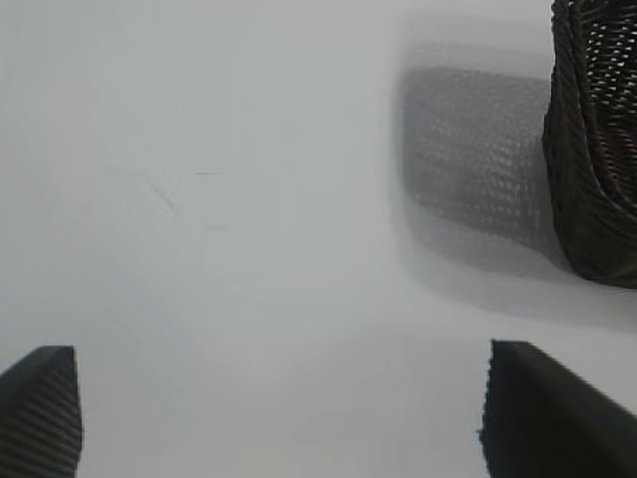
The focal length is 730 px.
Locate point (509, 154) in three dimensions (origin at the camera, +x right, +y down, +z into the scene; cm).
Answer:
(12.8, -5.7, 49.5)

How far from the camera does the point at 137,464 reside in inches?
13.32

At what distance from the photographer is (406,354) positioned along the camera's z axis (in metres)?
0.394

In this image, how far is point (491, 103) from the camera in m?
0.523

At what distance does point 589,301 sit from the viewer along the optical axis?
432 millimetres

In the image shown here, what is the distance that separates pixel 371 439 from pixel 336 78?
0.264 meters

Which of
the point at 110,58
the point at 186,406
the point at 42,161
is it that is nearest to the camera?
the point at 186,406

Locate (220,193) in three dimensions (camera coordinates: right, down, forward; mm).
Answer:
(-60, -28, 443)

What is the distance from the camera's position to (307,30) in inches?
21.44

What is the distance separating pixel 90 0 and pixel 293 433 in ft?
1.177

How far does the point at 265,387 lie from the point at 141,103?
21.7cm

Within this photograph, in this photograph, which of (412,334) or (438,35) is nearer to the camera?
(412,334)

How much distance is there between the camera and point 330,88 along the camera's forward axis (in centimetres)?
51.1

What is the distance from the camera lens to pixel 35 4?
0.522 metres

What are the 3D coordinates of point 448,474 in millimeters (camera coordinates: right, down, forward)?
(62, 113, 358)

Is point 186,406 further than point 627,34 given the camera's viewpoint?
No

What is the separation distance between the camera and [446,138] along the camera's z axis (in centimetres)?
49.7

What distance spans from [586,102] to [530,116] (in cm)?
11.7

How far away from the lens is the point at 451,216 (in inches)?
17.98

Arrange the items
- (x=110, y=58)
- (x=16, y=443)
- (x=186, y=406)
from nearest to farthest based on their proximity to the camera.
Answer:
(x=16, y=443)
(x=186, y=406)
(x=110, y=58)

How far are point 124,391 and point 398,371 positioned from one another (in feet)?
0.461

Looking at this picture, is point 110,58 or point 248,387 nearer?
point 248,387

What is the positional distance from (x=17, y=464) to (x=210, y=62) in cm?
44.6
